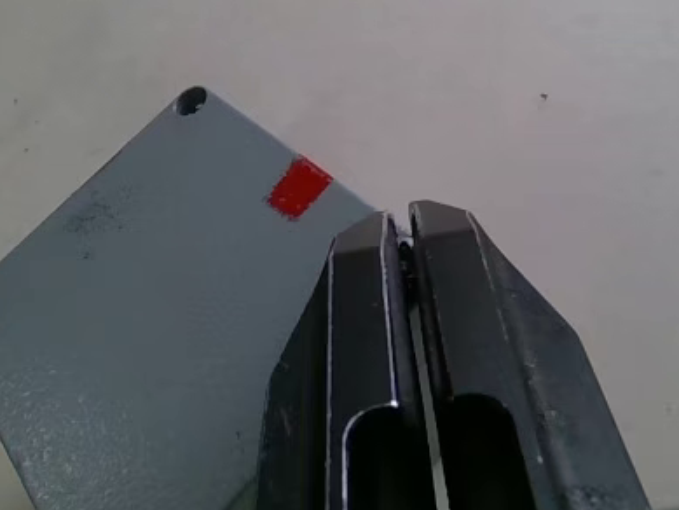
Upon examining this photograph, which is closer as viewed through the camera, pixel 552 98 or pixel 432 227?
pixel 432 227

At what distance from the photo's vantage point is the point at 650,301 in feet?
0.440

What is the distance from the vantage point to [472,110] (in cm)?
17.1

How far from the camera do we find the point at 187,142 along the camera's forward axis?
13.6 cm

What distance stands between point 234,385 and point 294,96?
0.106 meters

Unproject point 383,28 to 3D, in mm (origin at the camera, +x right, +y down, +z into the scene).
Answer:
(13, -66, 195)

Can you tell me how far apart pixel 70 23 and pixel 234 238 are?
0.171m

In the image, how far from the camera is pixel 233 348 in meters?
0.109

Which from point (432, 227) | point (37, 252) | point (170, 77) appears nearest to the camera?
point (432, 227)

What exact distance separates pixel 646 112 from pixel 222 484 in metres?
0.124

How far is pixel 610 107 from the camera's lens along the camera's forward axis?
0.160 m

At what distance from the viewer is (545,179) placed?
155mm

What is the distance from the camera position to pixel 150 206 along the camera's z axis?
128 mm

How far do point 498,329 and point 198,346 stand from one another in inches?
2.23

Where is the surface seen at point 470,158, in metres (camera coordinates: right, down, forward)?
(0.032, -0.023, 0.164)

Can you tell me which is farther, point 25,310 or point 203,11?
point 203,11

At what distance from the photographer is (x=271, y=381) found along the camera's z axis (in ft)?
0.320

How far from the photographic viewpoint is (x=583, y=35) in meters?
0.174

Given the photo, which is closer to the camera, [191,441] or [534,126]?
[191,441]

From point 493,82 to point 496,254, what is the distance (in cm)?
10.1

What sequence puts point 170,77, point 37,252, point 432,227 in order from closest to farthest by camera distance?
point 432,227, point 37,252, point 170,77

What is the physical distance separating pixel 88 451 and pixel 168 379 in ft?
0.051

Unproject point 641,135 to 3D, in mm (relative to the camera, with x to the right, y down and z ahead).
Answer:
(70, -27, 154)
